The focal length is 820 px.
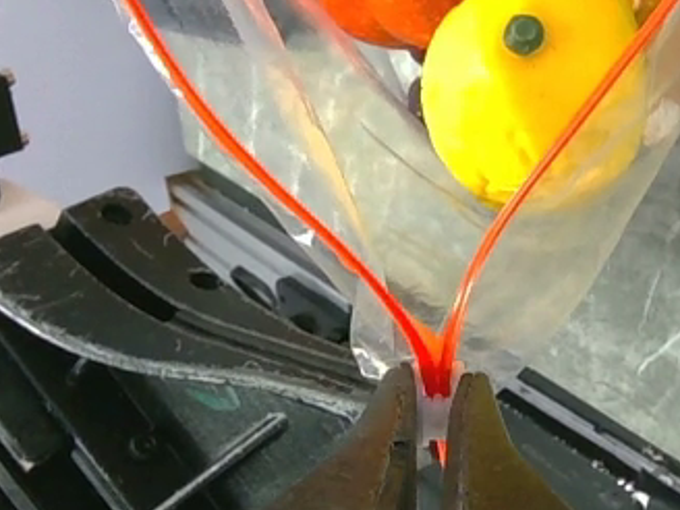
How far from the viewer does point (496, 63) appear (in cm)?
17.7

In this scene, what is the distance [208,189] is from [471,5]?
1.677ft

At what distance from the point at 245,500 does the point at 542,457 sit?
235 millimetres

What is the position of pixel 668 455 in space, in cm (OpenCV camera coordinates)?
(13.6, 8.3, 32.0)

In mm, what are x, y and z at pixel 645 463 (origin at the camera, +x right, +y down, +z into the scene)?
(131, 90, 332)

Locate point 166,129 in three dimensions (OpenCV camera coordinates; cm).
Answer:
(-13.9, -10.2, 70.4)

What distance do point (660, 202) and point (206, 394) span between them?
18.4 centimetres

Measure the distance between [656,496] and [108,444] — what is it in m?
0.239

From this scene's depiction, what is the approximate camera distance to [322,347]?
18.3 cm

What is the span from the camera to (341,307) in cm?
53.6

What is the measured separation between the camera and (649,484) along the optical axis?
1.091 ft

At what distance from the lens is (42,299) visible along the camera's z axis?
0.199m

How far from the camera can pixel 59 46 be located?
0.640 meters

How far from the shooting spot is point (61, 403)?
20.1cm

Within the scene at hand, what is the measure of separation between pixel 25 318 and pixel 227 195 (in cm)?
45.7

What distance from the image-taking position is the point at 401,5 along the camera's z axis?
0.713ft

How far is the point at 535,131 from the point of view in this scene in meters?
0.173

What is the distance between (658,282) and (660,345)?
0.026 metres
